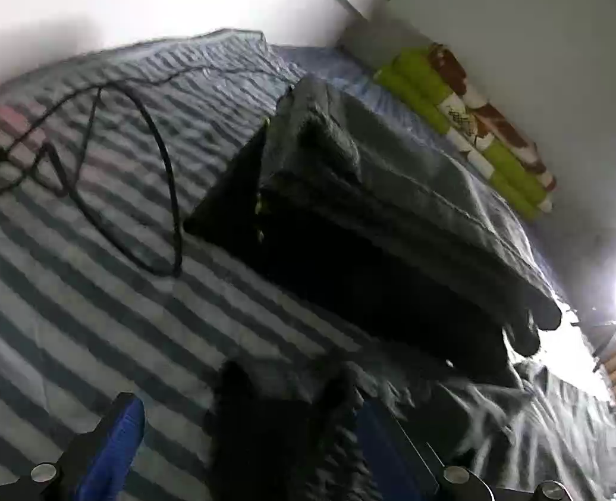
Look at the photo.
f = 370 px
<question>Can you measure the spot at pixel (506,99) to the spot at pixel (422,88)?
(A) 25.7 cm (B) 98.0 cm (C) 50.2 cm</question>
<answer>(C) 50.2 cm</answer>
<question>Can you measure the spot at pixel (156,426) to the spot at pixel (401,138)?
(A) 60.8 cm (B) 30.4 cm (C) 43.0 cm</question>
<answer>(B) 30.4 cm</answer>
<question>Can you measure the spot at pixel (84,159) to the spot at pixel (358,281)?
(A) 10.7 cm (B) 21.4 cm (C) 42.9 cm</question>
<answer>(B) 21.4 cm</answer>
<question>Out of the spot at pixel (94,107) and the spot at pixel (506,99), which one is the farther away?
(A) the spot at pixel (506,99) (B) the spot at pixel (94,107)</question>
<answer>(A) the spot at pixel (506,99)</answer>
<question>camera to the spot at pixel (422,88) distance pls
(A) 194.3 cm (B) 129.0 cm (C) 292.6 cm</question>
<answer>(B) 129.0 cm</answer>
